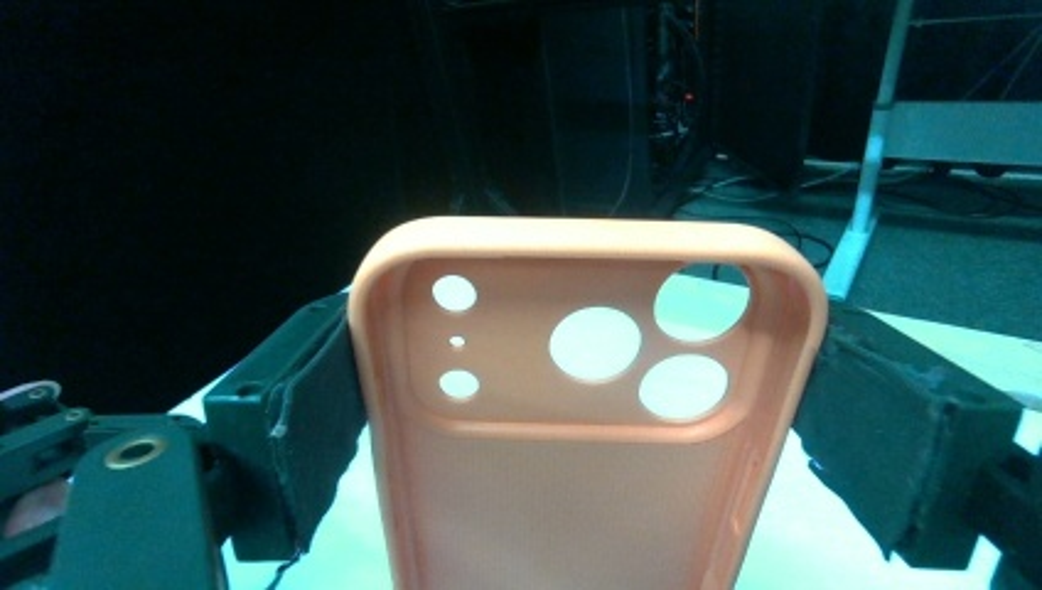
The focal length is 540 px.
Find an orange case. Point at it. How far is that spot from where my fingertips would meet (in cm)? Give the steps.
Where the fingertips would meet: at (562, 325), depth ≈ 11.2 cm
Orange case: at (554, 490), depth ≈ 10.2 cm
Forward = object depth - fingertip depth = 10.2 - 11.2 = -1.0 cm
Right of the fingertips ≈ -0.2 cm
Down from the fingertips ≈ 3.1 cm
Straight-line distance = √(forward² + right² + down²) = √((-1.0)² + (-0.2)² + 3.1²) = 3.3 cm
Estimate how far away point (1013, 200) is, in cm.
159.5
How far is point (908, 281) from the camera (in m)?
1.41
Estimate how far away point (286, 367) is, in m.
0.07
